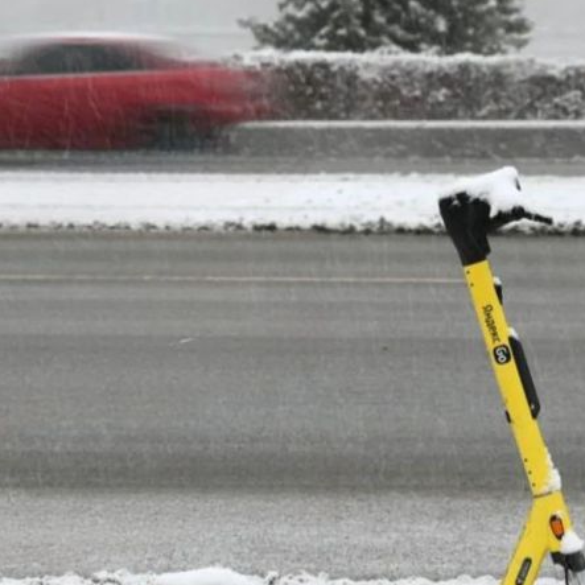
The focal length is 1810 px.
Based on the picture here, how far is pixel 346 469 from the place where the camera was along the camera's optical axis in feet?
23.0

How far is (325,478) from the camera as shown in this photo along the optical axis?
6.86 meters

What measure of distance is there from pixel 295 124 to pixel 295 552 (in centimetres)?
1719

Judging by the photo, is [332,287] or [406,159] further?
[406,159]

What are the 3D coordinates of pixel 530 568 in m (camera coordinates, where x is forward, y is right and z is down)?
(4.30, 0.56, 0.66)

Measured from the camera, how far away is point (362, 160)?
2234cm

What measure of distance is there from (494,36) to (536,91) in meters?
17.5

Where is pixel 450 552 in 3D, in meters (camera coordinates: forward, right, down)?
(5.90, 0.52, 0.85)

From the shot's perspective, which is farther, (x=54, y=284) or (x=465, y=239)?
(x=54, y=284)

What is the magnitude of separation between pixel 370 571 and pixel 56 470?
1.72 meters

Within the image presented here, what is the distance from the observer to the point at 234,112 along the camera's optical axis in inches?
878

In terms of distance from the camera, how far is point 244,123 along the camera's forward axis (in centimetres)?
2264

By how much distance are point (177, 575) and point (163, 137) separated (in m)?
17.9

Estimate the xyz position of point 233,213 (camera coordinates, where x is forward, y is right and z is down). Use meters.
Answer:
(16.65, -0.55, -0.73)

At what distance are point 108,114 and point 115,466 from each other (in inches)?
597

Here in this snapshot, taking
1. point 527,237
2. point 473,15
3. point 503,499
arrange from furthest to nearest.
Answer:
point 473,15, point 527,237, point 503,499

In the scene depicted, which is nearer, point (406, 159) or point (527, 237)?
point (527, 237)

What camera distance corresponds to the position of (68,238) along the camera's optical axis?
15.3m

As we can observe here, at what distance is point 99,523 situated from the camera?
6.22 metres

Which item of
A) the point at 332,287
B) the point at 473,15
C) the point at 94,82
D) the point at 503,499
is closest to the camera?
the point at 503,499

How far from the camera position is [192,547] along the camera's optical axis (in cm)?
595

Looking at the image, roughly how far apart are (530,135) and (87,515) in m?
16.6

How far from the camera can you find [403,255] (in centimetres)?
1406
